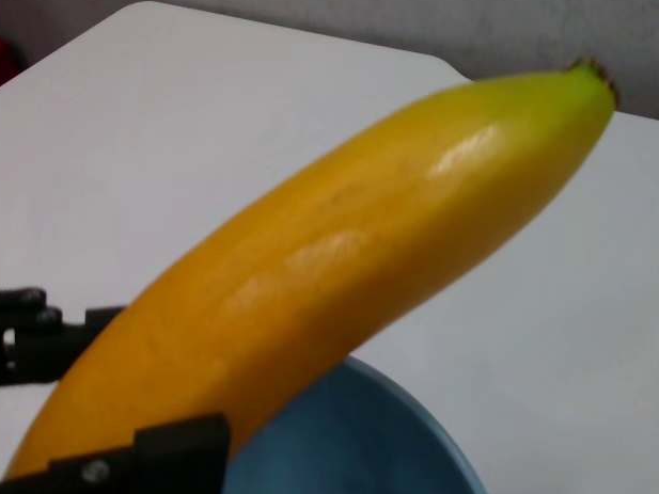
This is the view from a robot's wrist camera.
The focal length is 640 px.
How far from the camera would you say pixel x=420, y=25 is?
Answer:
~22 inches
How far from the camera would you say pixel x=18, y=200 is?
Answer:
~21 inches
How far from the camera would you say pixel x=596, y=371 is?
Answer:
~13 inches
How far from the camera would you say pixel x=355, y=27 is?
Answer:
~24 inches
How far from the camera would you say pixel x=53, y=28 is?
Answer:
~36 inches
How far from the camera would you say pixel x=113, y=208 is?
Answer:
~20 inches
